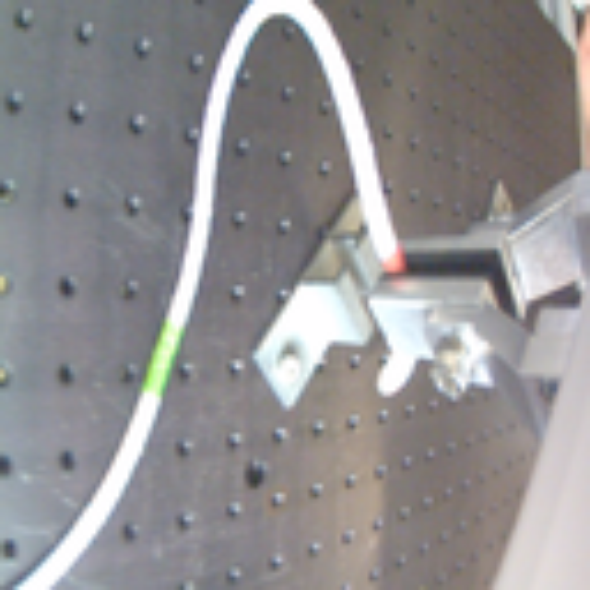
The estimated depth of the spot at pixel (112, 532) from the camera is 0.181 meters.
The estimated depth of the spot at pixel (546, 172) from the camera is 0.422 meters.
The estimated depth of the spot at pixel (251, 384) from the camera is 0.223 meters.
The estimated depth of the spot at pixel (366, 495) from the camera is 0.269 meters.
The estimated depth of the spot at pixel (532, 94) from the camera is 0.410 meters.
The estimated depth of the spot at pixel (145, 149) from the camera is 0.191 meters.
